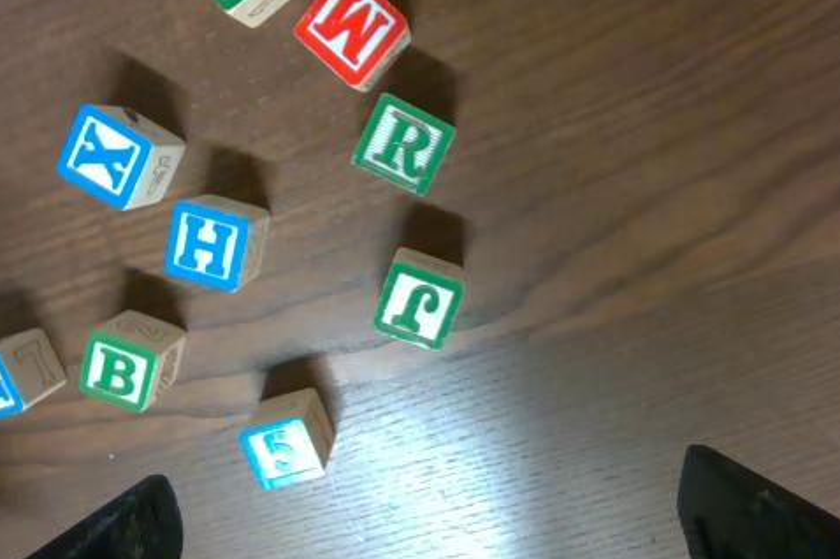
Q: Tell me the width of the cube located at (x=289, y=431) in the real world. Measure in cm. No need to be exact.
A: 4
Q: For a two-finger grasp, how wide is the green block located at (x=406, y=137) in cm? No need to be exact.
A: 3
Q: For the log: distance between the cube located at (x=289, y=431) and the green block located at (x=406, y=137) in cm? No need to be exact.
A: 13
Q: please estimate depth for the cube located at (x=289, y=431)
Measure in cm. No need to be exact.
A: 24
